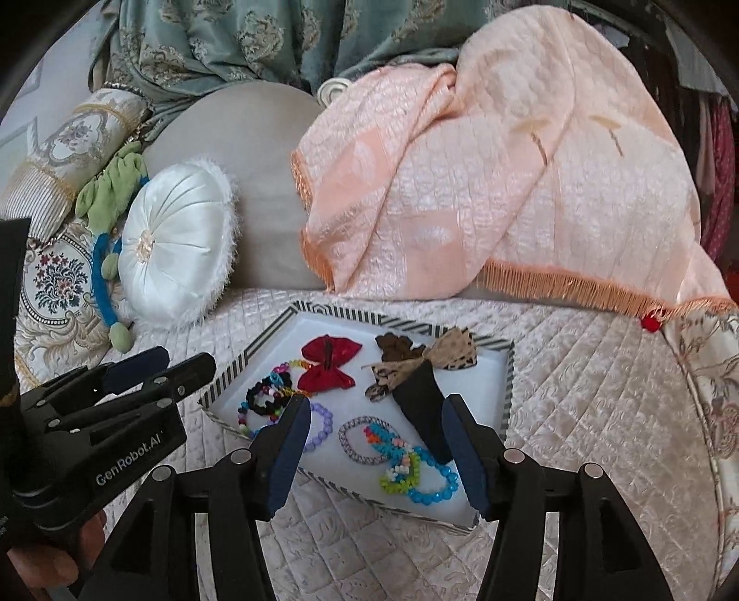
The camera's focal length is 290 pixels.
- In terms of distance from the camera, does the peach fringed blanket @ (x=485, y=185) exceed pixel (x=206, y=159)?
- no
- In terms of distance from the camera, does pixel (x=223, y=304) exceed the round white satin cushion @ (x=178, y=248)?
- yes
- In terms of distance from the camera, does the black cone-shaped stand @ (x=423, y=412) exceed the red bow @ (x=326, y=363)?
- no
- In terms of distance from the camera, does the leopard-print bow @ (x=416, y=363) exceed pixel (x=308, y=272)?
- no
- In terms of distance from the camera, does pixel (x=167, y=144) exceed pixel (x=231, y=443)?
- yes
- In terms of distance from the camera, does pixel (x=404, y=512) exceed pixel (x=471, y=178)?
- no
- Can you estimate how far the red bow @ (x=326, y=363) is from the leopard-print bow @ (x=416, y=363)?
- 11.1 centimetres
